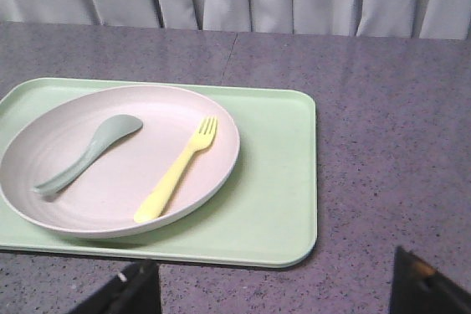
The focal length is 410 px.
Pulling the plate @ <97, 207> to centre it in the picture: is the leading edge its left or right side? right
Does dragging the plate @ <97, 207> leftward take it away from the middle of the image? yes
